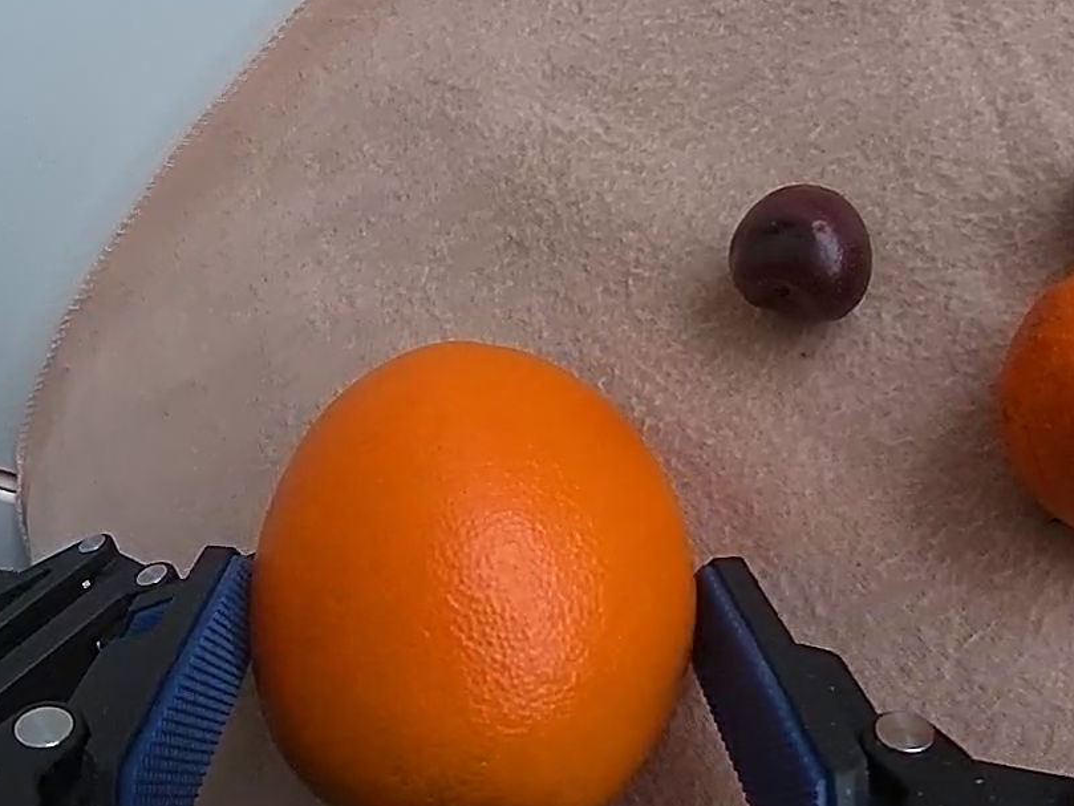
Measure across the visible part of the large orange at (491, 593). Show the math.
True span ≈ 5.9 cm
Endpoints: (252, 593), (693, 593)
Span in the image = 693 − 252 = 441 px
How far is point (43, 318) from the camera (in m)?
0.242
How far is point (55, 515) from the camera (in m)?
0.230
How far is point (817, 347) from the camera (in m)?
0.128
